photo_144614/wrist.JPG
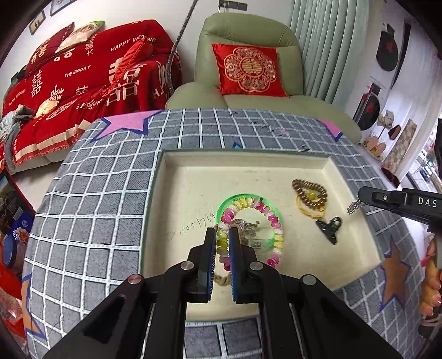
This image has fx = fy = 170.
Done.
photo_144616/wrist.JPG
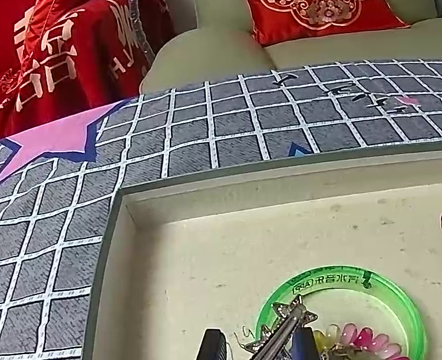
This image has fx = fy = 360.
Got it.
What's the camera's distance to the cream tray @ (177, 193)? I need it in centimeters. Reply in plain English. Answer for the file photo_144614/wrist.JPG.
The range from the camera to the cream tray @ (177, 193) is 22.2cm.
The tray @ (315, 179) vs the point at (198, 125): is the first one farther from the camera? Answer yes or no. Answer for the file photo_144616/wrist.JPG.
No
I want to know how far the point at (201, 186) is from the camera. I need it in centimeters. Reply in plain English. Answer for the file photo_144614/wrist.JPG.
The depth of the point at (201, 186) is 23.4cm.
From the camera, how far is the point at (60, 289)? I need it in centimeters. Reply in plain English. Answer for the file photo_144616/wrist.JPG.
The distance between the lens and the point at (60, 289) is 21.1cm.
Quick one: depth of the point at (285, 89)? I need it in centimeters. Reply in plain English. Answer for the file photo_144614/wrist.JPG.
From where the picture was taken, the point at (285, 89) is about 94.1cm away.
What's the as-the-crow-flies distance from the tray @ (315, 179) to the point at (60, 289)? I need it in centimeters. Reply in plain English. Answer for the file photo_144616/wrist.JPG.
The actual distance between the tray @ (315, 179) and the point at (60, 289) is close to 17.7cm.
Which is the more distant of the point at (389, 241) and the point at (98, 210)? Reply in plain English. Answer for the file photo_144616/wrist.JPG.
Out of the point at (389, 241) and the point at (98, 210), the one further from the camera is the point at (98, 210).
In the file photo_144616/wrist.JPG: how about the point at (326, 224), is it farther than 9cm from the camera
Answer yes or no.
Yes
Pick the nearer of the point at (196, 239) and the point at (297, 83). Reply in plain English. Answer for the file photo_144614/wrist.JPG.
Depth-wise, of the point at (196, 239) and the point at (297, 83), the nearer is the point at (196, 239).
